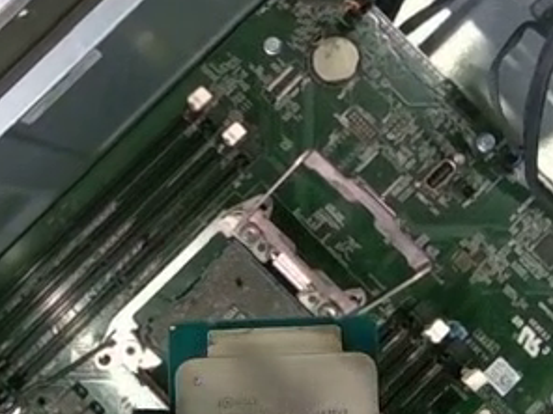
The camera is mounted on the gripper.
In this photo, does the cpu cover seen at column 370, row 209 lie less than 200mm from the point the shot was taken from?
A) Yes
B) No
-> B) No
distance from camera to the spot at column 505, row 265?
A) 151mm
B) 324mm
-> B) 324mm
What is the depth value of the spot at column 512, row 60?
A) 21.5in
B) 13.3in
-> B) 13.3in
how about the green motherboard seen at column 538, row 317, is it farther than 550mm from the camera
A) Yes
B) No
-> B) No
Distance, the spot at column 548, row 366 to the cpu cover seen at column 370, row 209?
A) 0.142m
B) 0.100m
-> B) 0.100m
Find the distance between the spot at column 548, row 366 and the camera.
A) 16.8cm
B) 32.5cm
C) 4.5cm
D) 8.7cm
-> B) 32.5cm
